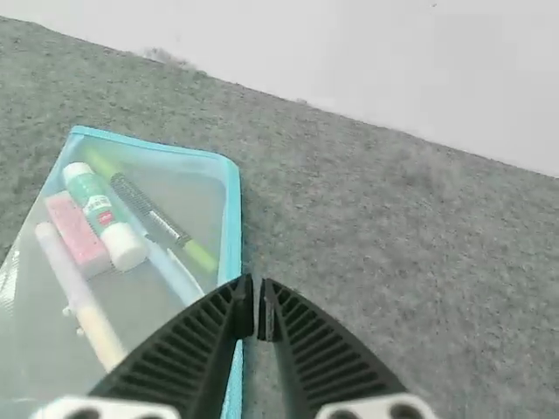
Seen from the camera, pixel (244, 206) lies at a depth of 0.29 metres.
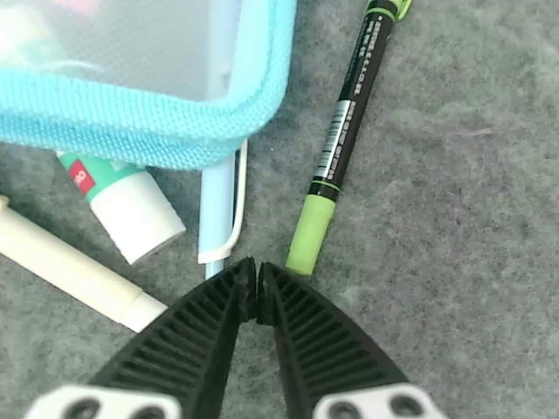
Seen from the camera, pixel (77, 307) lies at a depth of 0.13 metres.
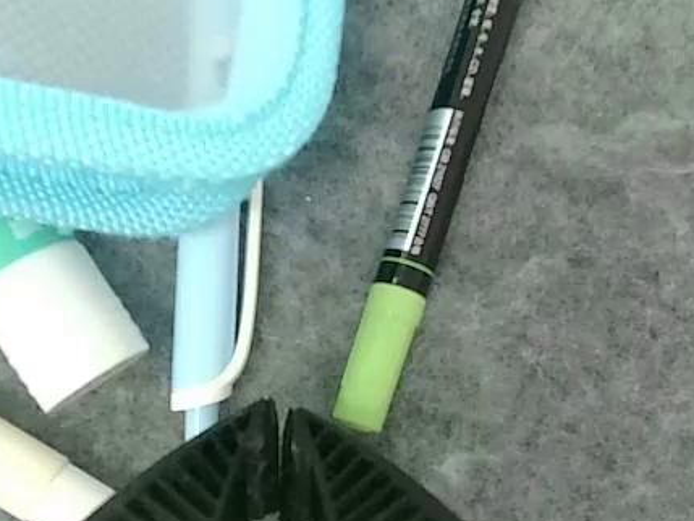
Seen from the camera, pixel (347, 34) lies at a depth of 0.15 metres.
